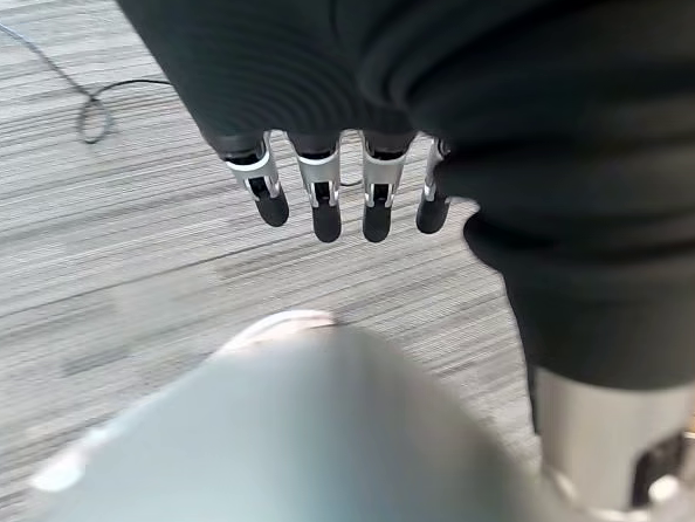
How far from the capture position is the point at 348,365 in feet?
0.441

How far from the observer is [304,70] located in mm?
71

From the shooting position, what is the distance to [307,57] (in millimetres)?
68

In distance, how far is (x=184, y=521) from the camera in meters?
0.092

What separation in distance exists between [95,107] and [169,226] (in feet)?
0.682

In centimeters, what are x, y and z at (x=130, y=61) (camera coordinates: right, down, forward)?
(-33.3, -30.6, 58.8)

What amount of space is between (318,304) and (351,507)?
0.490 m

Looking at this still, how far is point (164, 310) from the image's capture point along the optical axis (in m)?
0.523

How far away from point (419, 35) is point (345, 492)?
0.289 ft

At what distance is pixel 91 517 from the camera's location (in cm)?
10.3

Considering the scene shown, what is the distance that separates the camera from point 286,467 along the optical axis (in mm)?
94

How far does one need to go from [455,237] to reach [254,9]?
1.954 feet

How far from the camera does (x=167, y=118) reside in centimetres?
58.2

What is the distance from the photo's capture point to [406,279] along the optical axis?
0.591 metres

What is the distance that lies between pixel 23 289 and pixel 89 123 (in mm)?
252

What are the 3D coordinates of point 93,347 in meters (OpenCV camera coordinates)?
(-0.340, 0.116, 0.494)

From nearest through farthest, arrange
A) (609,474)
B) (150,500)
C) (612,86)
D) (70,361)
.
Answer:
1. (612,86)
2. (609,474)
3. (150,500)
4. (70,361)

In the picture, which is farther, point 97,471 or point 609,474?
point 97,471

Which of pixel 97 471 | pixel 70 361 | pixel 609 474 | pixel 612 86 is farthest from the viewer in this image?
pixel 70 361

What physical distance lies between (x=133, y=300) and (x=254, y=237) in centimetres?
18.8

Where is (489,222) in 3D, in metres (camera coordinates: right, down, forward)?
(0.023, -0.006, 0.060)

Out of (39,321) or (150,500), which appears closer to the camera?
(150,500)

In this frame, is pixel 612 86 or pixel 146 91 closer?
pixel 612 86
